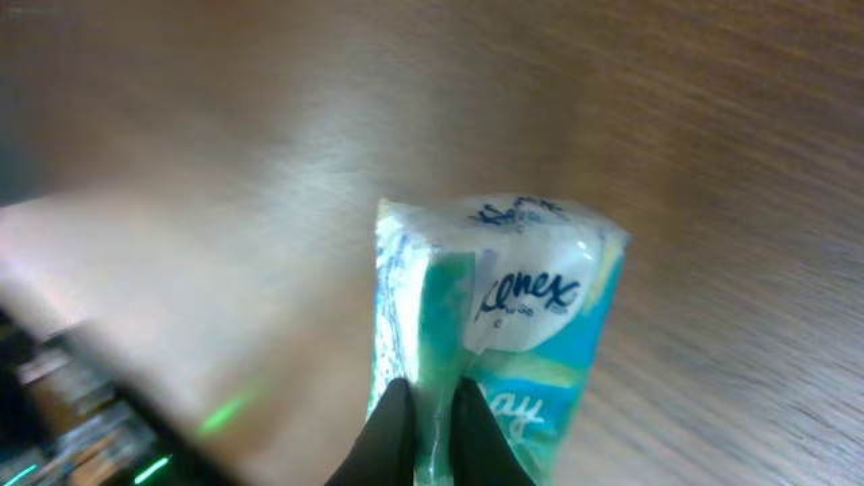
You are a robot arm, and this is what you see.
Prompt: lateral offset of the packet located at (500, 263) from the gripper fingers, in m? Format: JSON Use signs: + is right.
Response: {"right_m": 0.013}

